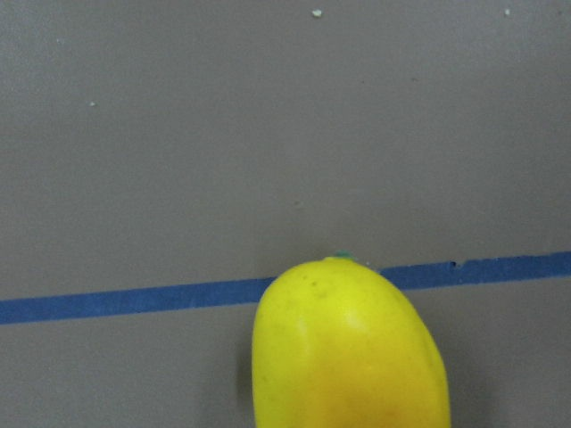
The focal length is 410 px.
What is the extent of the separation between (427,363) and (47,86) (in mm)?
183

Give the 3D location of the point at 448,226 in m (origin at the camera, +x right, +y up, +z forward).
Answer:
(0.065, -0.004, 0.166)

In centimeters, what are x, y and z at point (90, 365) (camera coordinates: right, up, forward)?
(-7.9, -6.1, 16.8)

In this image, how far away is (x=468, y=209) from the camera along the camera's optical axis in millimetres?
166

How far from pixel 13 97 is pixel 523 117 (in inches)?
8.42

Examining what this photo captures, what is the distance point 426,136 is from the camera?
0.554 feet

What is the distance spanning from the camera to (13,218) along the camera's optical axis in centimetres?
17.4

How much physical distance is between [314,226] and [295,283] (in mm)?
41

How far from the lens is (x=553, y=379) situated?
0.160 meters

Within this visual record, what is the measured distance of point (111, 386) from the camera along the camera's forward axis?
6.59 inches

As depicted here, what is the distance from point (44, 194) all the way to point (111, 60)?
0.064 metres

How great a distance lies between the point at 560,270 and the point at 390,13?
0.125m

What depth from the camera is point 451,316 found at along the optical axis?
16.4cm

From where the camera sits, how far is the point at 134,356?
0.168m

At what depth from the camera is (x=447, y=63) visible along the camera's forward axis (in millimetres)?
171

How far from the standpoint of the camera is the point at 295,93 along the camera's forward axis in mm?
172

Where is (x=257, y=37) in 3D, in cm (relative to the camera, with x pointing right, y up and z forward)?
(-1.2, 7.6, 17.5)

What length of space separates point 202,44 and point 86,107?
0.056m
